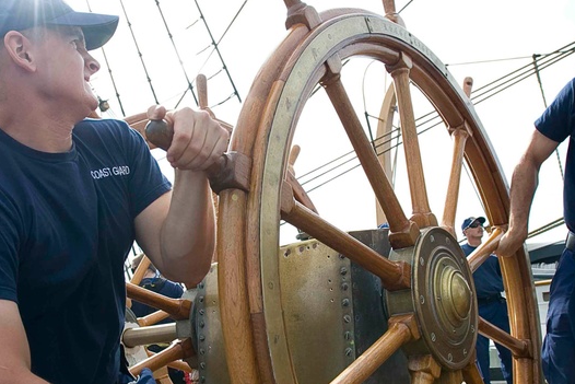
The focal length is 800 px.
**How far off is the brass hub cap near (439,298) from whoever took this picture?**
141 cm

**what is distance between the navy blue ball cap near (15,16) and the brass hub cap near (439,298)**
84 cm

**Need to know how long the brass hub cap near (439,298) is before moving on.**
25 cm

